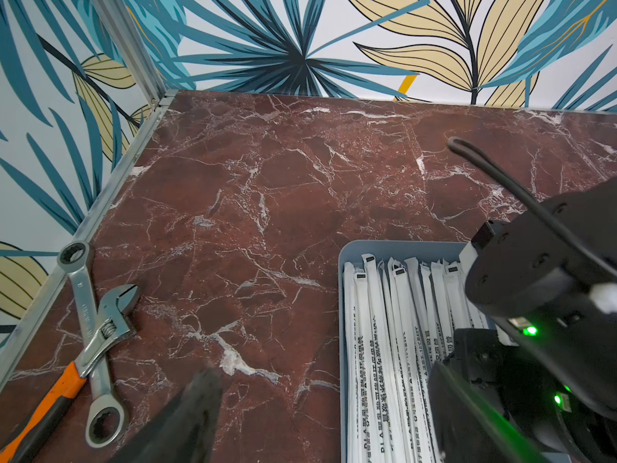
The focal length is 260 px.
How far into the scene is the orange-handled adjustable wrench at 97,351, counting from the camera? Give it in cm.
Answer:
Roughly 27.9cm
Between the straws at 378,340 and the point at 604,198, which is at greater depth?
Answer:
The straws at 378,340
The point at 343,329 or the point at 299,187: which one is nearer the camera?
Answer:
The point at 343,329
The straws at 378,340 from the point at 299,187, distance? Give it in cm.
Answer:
Roughly 22.9cm
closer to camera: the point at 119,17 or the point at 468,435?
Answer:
The point at 468,435
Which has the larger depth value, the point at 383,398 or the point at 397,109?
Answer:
The point at 397,109
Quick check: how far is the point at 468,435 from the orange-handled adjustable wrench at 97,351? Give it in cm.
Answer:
Roughly 33.9cm
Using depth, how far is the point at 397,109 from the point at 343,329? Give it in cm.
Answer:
Roughly 39.8cm
